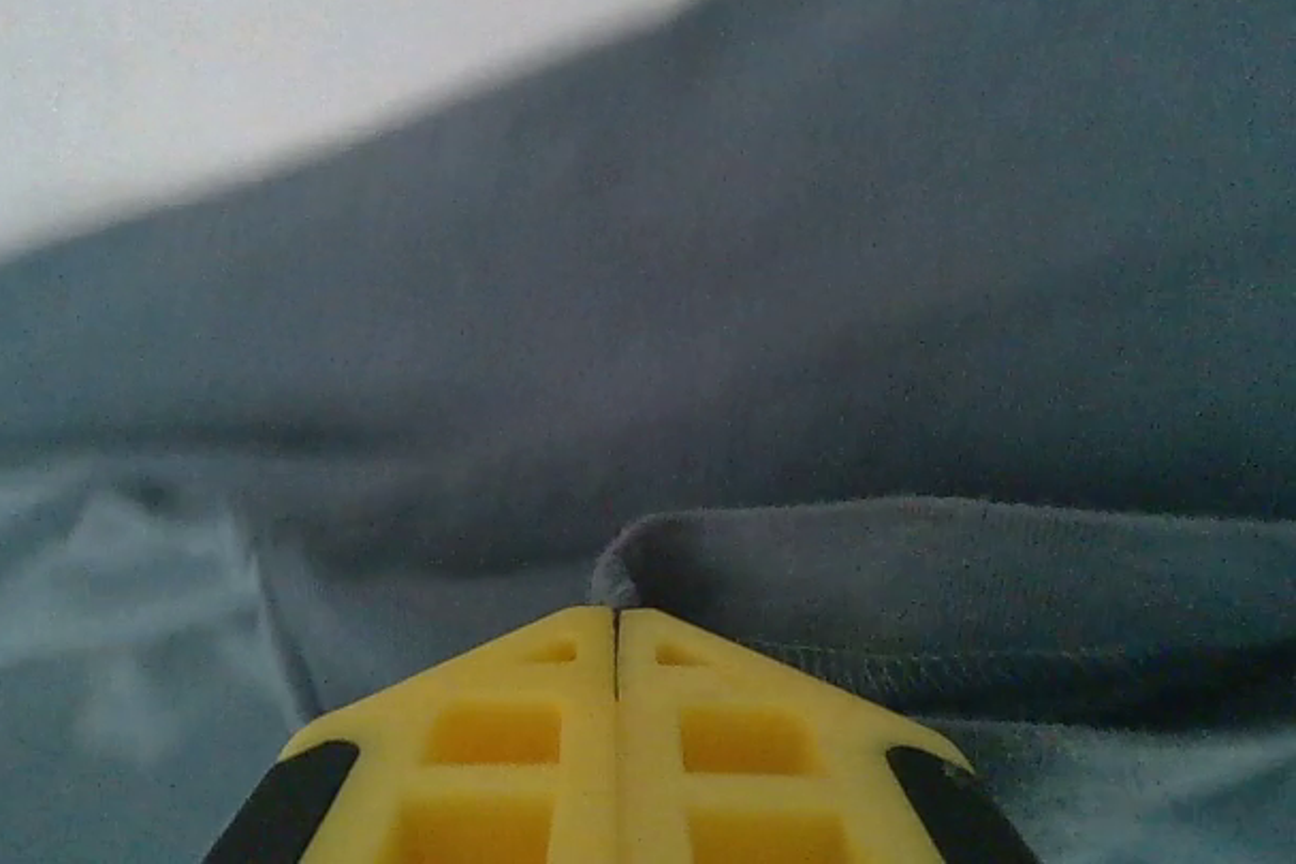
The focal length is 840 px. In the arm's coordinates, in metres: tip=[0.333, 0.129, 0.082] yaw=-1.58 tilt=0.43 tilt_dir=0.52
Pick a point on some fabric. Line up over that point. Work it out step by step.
Fabric: pixel (923, 218)
Where the gripper would land: (675, 543)
Offset right in the image ≈ 0.039 m
Offset up in the image ≈ 0.052 m
Image right, in the arm's axes = (cos(yaw), sin(yaw)) = (cos(-1.58), sin(-1.58)) = (-0.009, -1.000)
Image up, in the arm's axes = (-sin(yaw), cos(yaw)) = (1.000, -0.009)
Move = offset right * image right + offset up * image up = 0.039 * (-0.009, -1.000) + 0.052 * (1.000, -0.009) = (0.052, -0.039) m
Goal = tip + move = (0.333, 0.129) + (0.052, -0.039) = (0.385, 0.090) m
Distance to move = sqrt(0.052^2 + (-0.039)^2) = 0.065 m
Lined up already (within 0.02 m)? 0.065 >= 0.02, so no
